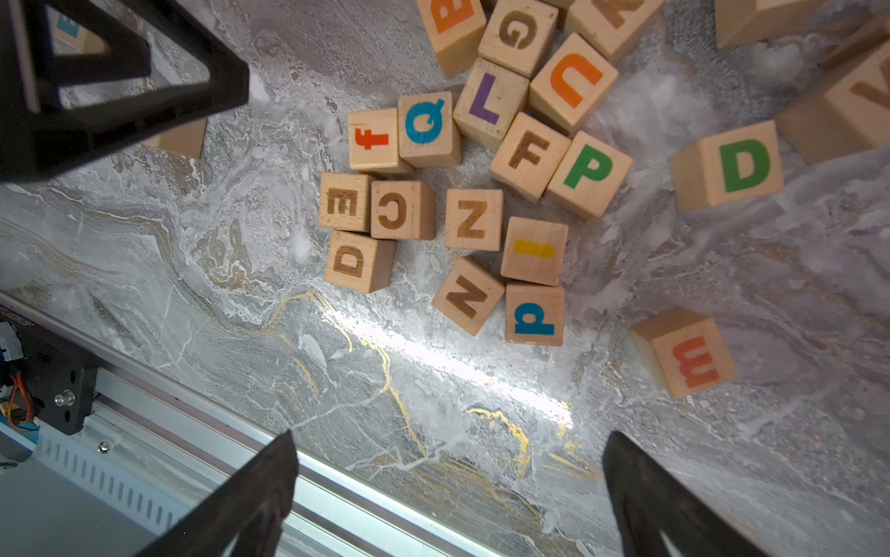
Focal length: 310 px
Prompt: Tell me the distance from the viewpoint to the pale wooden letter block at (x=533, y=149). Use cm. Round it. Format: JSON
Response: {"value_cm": 16}

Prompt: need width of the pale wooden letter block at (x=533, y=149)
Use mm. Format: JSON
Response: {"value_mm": 29}

